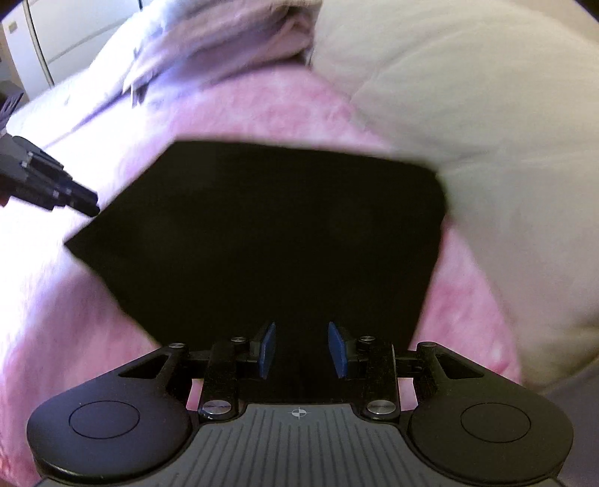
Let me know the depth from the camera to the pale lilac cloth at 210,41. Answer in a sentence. In this image, the depth of the pale lilac cloth at 210,41 is roughly 18.3 inches.
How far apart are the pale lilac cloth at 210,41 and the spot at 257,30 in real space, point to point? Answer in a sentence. In the real scene, the pale lilac cloth at 210,41 and the spot at 257,30 are separated by 4.4 inches, point to point.
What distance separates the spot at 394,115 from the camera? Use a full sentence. The camera's distance to the spot at 394,115 comes out to 12.1 inches.
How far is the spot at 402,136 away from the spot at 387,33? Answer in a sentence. The distance of the spot at 402,136 from the spot at 387,33 is about 6.2 inches.
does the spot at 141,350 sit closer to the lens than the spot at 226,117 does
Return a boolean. True
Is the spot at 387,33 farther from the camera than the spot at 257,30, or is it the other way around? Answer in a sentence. Checking the spot at 387,33 against the spot at 257,30, the farther from the camera turns out to be the spot at 257,30.
